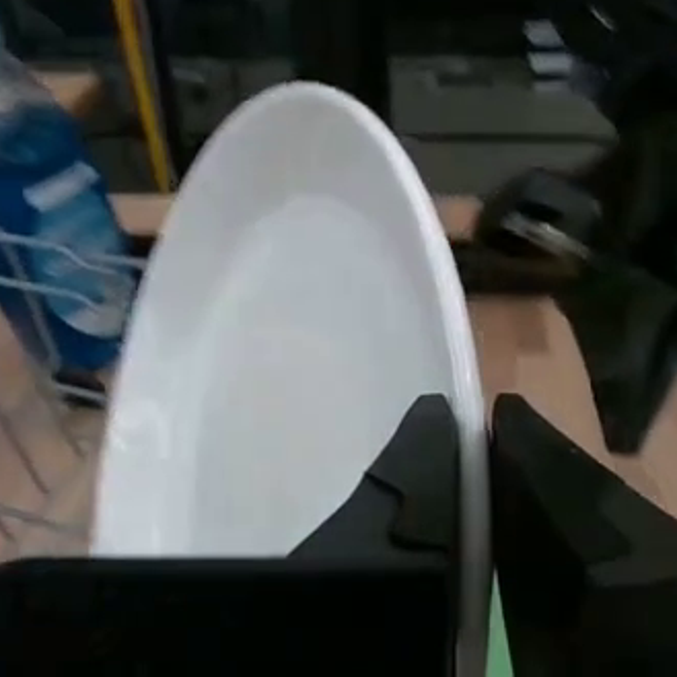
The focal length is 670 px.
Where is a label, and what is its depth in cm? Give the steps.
Pixel: (77, 225)
Edge pixels: (57, 173), (96, 335)
Apparent size = √((96 - 57)² + (335 - 173)²) = 167 px
Physical size ≈ 12.6 cm
Depth = focal length · physical size / apparent size = 670 · 12.6 / 167 = 50.6 cm
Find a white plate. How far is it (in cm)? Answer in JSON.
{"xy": [299, 328], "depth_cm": 16.5}
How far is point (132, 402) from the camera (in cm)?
19.5
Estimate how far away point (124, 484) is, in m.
0.189
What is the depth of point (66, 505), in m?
0.467
